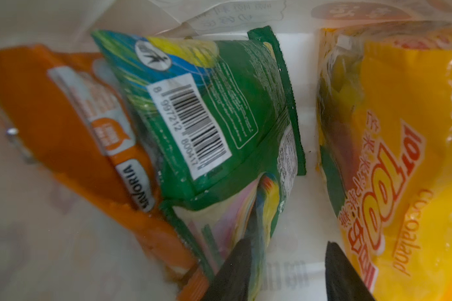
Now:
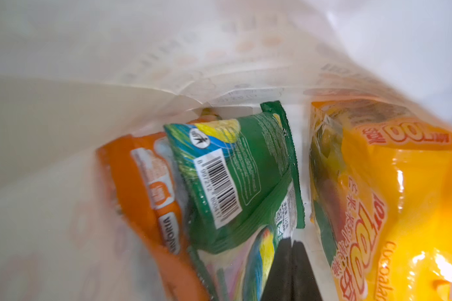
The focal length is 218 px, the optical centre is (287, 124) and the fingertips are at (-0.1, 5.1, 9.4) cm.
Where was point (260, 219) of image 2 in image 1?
[256, 165]
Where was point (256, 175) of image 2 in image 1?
[248, 111]
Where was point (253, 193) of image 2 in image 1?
[248, 134]
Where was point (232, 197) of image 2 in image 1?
[215, 139]
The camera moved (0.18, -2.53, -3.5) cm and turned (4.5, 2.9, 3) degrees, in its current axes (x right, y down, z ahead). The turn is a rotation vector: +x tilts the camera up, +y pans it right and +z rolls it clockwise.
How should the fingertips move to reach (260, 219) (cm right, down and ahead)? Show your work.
Same point in image 1: (256, 165)
Lens distortion: small, but non-square pixels can throw off triangulation
Depth by eye ≈ 13.2 cm
Right of the camera ≈ -1.6 cm
Down from the camera ≈ 5.3 cm
From the fingertips = (right, down, depth) - fingertips = (-1.6, 5.3, 13.2) - (-0.1, 5.1, 9.4) = (-1.5, 0.2, 3.8) cm
Between the fingers? no
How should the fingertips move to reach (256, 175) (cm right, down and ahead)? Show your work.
Same point in image 1: (248, 111)
Lens distortion: small, but non-square pixels can throw off triangulation
Depth by eye ≈ 12.6 cm
Right of the camera ≈ -1.8 cm
Down from the camera ≈ 2.7 cm
From the fingertips = (right, down, depth) - fingertips = (-1.8, 2.7, 12.6) - (-0.1, 5.1, 9.4) = (-1.7, -2.4, 3.2) cm
Between the fingers? no
